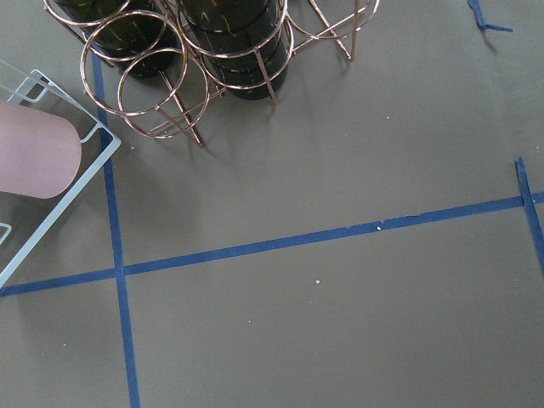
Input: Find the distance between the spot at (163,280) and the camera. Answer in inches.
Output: 15.2 inches.
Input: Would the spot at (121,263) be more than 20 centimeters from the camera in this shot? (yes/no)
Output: yes
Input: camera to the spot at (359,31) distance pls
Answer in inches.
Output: Looks like 15.5 inches.
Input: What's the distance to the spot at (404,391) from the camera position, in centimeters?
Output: Roughly 35.0 centimeters.
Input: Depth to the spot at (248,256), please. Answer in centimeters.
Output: The depth is 38.0 centimeters.
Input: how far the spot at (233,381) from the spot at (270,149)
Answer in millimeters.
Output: I get 223 millimeters.
